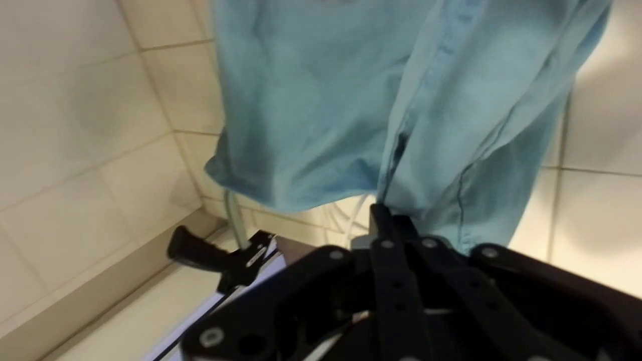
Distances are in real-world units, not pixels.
The vector from the spot at pixel (563, 128) to the spot at pixel (360, 40) has a length of 0.15 metres.
The estimated distance from the spot at pixel (365, 313) to the spot at pixel (317, 37) is 0.23 metres.
Between the spot at pixel (365, 313) and the spot at pixel (485, 89), the object deeper in the scene is the spot at pixel (485, 89).
Relative to the camera, the spot at pixel (279, 49) sits at a depth of 0.31 metres.
From the lens, the spot at pixel (360, 40) is about 0.28 metres away.
As the crow flies, the spot at pixel (400, 130) to the spot at pixel (485, 89) is 0.04 metres.
The spot at pixel (400, 130) is at a depth of 0.15 metres.
The camera sees the spot at pixel (317, 37) at a depth of 0.29 metres.
